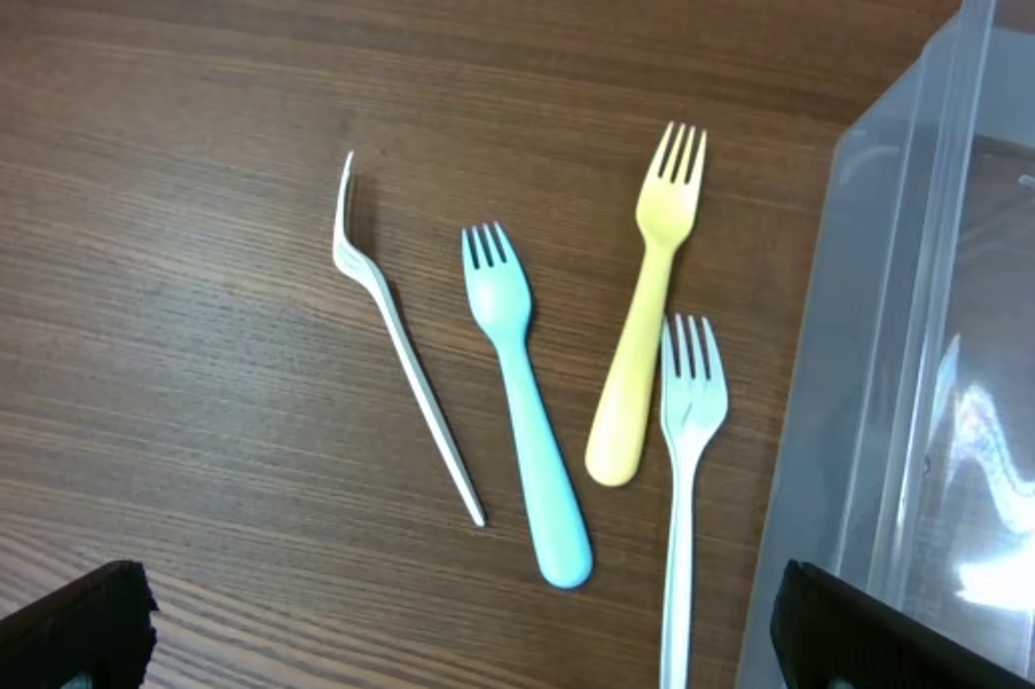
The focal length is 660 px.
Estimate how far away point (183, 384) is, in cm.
28.1
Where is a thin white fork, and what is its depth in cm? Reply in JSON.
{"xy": [694, 392], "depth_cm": 26.5}
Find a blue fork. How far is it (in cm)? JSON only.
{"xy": [497, 288], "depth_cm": 27.4}
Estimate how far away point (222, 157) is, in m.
0.298
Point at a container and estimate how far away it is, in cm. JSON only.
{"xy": [939, 485], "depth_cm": 26.9}
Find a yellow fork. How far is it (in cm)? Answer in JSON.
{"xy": [672, 187], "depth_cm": 28.7}
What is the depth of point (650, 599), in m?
0.264
